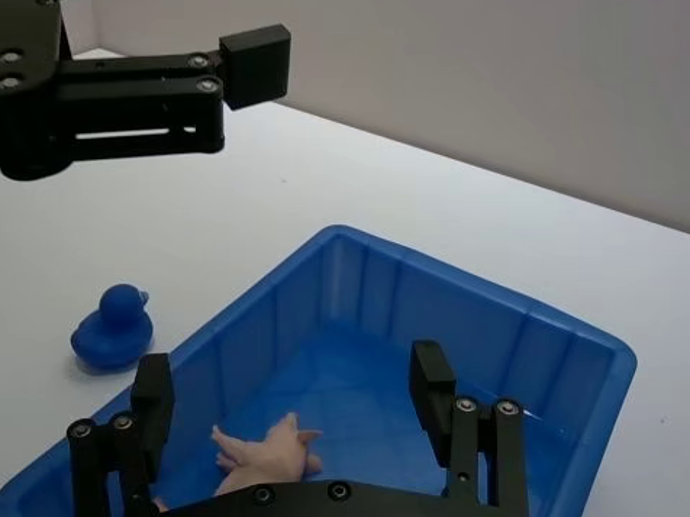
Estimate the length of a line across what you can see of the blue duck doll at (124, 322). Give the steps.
Physical span ≈ 5.5 cm
Endpoints: (89, 367), (147, 294)
Apparent span = √((147 − 89)² + (367 − 294)²) = 93 px
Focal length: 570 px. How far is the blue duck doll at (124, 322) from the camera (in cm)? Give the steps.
Depth = focal length × physical span ÷ apparent span = 570 × 5.5 ÷ 93 = 33.7 cm
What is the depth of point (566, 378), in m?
0.30
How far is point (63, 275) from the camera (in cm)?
43.5
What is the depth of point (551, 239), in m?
0.46
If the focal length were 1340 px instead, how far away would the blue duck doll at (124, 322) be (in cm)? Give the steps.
Depth = focal length × physical span ÷ apparent span = 1340 × 5.5 ÷ 93 = 79.2 cm
